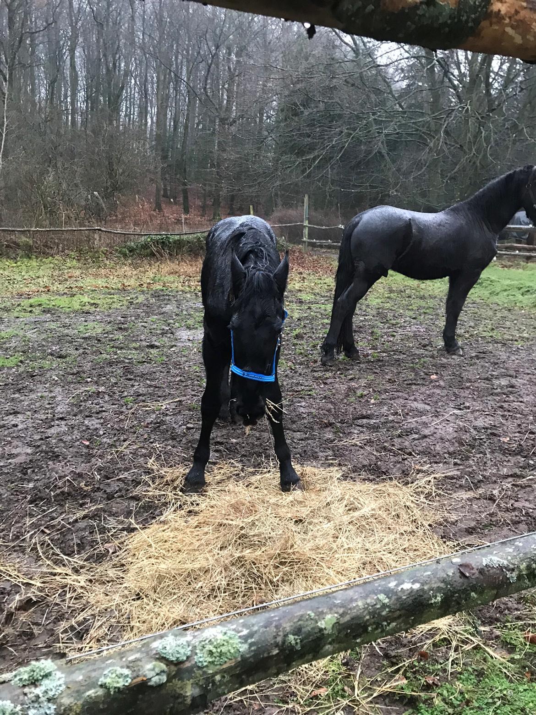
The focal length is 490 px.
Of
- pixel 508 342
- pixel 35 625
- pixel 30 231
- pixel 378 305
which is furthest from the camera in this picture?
pixel 30 231

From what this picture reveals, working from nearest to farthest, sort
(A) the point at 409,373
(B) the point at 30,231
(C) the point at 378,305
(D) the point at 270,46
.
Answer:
(A) the point at 409,373
(C) the point at 378,305
(B) the point at 30,231
(D) the point at 270,46

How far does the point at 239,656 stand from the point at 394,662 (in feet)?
4.44

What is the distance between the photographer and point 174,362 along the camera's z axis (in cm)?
613

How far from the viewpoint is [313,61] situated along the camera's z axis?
1856 cm

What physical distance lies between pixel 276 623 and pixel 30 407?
421 cm

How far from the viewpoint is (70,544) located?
9.24 feet

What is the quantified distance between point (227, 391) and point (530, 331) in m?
6.05

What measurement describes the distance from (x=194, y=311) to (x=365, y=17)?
8.16m

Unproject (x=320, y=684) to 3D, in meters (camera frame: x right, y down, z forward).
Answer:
(0.21, 1.30, 1.96)

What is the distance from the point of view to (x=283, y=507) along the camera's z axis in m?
3.09

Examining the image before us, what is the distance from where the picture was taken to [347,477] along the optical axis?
3.62 m

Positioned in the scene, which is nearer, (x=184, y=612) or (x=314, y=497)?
(x=184, y=612)

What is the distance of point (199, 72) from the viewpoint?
2483cm

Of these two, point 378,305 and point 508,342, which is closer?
point 508,342

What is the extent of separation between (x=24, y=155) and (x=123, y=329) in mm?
13390

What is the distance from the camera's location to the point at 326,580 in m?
2.50

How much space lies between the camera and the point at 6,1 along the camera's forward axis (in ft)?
62.5

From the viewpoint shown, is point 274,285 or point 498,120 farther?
point 498,120

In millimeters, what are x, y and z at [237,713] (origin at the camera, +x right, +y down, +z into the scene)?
(-114, 1347, 1866)

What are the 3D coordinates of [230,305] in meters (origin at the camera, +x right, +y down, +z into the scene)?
(-0.21, -0.29, 2.80)

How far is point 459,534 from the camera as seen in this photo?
298 cm

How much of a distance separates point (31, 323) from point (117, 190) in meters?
12.1
